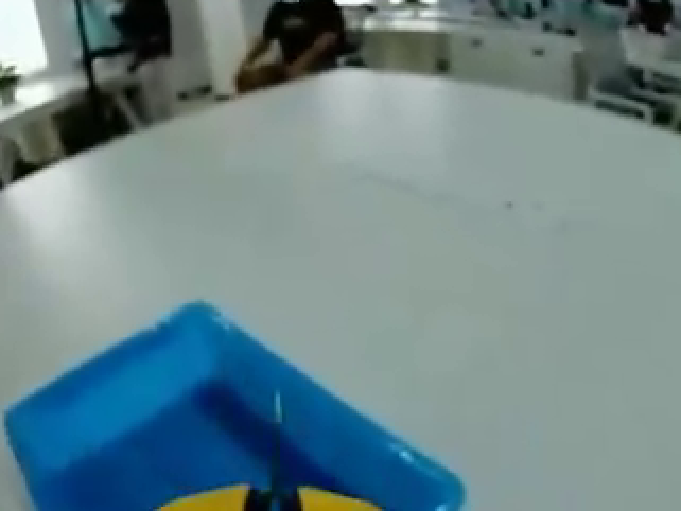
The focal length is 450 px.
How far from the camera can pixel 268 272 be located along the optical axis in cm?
34.8

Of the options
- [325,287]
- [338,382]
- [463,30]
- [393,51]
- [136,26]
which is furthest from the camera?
[393,51]

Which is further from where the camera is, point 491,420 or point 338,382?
point 338,382

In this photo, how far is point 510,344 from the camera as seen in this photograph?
0.873 ft

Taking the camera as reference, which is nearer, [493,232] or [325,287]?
[325,287]

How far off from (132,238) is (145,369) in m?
0.236

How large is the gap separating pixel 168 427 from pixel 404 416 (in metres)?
0.127

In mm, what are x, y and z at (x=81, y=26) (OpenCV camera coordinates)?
(-1027, -978, 1460)

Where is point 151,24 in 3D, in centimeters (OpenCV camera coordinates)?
(-95.5, -125.5, 201.3)

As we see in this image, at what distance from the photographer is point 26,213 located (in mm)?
497

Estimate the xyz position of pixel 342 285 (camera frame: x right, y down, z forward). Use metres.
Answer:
(0.002, 0.022, 0.328)

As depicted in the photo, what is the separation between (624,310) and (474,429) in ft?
0.543

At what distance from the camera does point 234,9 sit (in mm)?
3515

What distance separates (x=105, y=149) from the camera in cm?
71.1

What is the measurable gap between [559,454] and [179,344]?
0.209 meters

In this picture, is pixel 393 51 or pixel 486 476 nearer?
pixel 486 476

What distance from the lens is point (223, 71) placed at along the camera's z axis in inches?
158.63

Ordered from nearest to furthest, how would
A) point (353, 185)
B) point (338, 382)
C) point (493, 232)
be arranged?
1. point (338, 382)
2. point (493, 232)
3. point (353, 185)

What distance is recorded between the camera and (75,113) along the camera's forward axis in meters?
2.198

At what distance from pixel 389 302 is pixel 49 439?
9.00 inches

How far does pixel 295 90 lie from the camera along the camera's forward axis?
0.964 m

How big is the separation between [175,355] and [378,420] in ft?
0.373

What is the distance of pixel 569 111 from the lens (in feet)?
2.516
